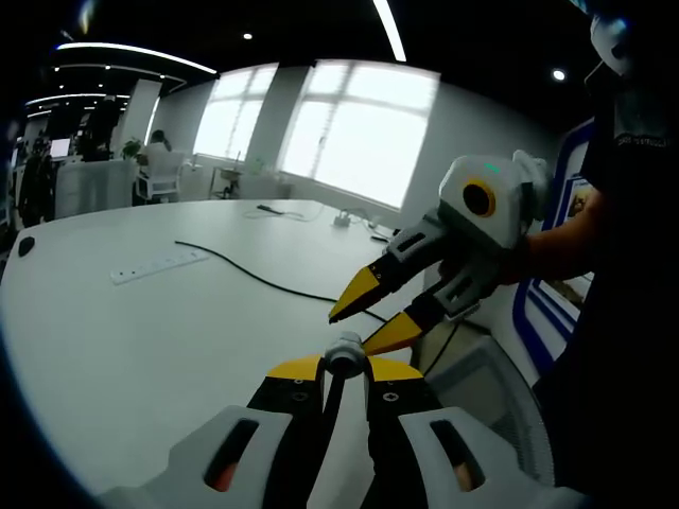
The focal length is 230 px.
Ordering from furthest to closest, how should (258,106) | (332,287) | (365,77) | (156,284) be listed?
(258,106)
(365,77)
(332,287)
(156,284)

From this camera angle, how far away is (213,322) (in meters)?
0.350

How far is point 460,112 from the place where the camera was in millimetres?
1811

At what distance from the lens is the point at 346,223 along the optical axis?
1.509 metres

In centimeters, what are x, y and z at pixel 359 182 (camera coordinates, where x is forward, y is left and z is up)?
(247.9, -18.1, 84.8)

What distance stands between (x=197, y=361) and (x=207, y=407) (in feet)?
0.277

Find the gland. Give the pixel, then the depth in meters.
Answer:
[345,355], 0.109 meters

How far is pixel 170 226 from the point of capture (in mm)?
639

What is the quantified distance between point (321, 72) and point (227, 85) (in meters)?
2.271

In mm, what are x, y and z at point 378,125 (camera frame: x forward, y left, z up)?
(2242, -399, 1501)

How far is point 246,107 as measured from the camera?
115.30 inches

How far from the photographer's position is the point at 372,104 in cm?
220.1

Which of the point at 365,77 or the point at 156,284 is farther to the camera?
the point at 365,77

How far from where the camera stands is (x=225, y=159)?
3263mm

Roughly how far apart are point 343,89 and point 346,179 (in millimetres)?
1255

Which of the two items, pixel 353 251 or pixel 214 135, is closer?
pixel 353 251

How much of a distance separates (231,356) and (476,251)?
0.356m

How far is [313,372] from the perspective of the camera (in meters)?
0.089
